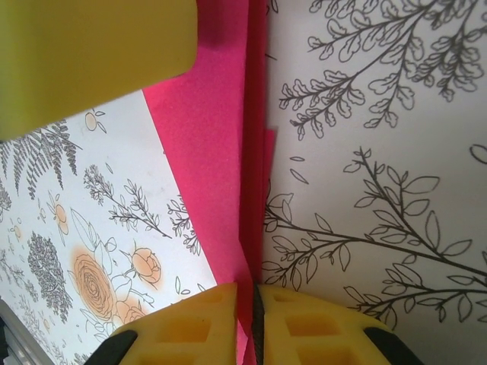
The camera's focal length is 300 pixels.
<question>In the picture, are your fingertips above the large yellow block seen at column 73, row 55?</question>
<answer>no</answer>
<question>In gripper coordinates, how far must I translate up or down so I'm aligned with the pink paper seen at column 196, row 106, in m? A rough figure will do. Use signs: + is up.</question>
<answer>0.06</answer>
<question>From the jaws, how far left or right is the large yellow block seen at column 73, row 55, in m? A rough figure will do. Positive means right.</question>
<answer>-0.02</answer>
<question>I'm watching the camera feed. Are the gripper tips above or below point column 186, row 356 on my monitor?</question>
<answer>above</answer>
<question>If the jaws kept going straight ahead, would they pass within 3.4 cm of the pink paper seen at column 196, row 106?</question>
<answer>no</answer>
